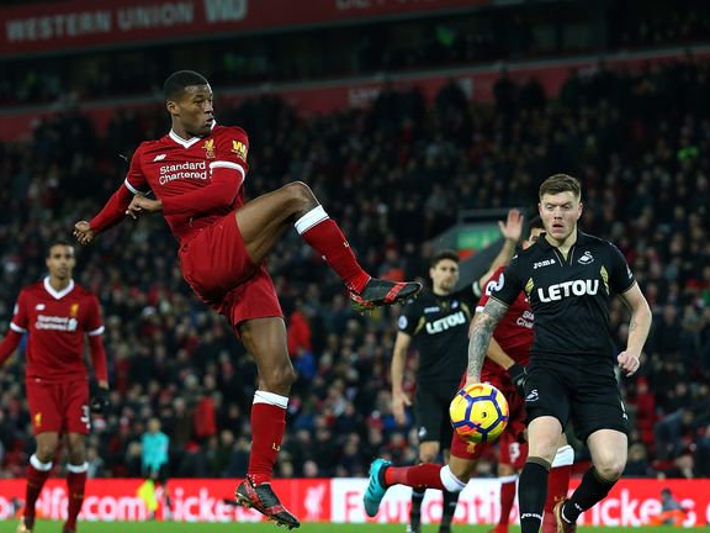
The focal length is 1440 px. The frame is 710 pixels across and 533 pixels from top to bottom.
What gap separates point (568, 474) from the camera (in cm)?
1073

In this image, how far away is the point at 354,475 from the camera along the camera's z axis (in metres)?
21.6

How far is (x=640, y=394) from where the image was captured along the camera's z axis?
21.2 m

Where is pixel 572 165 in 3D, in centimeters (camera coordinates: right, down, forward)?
(408, -188, 2718)

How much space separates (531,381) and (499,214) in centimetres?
1796

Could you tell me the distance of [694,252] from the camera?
2286 centimetres

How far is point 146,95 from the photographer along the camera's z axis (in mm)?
38756

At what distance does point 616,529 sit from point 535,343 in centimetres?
601

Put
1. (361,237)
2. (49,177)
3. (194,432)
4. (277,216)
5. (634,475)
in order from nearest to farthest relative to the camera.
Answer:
(277,216), (634,475), (194,432), (361,237), (49,177)

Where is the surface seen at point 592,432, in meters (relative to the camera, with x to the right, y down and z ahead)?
(1.54, 1.07, 9.40)

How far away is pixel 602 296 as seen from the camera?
9493 mm

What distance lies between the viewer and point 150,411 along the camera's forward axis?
80.8 feet

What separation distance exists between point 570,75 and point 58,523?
1715 centimetres

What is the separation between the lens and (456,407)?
9518mm

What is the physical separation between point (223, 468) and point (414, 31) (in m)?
17.0

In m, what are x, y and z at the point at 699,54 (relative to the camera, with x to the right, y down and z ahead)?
(7.42, -4.56, 31.29)

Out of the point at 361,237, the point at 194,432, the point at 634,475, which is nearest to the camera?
the point at 634,475

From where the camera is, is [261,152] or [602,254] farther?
[261,152]

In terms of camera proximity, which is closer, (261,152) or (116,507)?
(116,507)

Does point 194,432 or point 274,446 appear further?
point 194,432

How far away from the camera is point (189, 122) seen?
30.6 ft

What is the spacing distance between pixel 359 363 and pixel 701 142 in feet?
25.1

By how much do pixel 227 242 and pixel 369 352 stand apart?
15.2m
